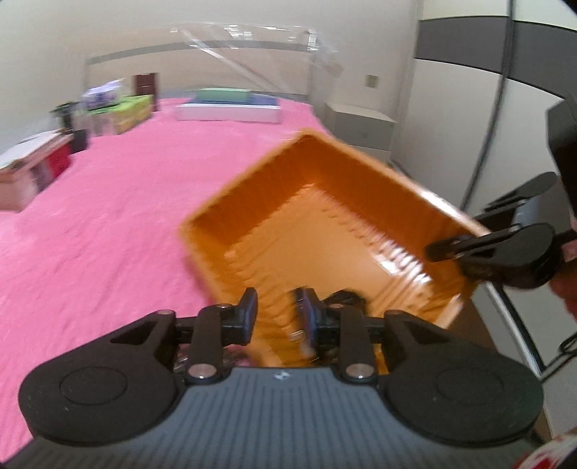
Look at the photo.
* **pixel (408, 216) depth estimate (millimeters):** 239
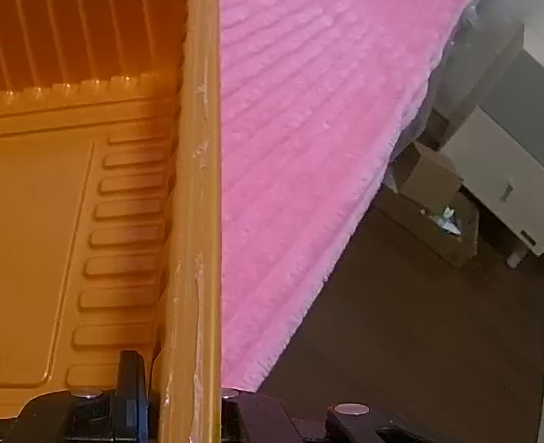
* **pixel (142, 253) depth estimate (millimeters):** 203
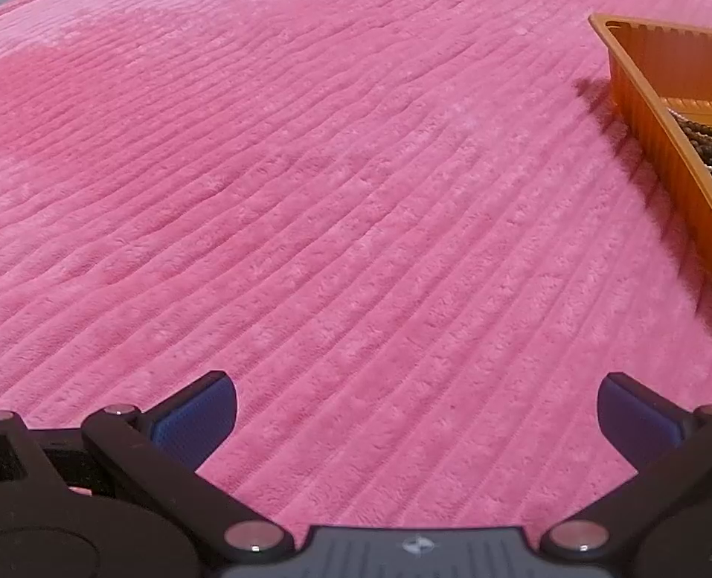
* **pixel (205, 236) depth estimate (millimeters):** 283
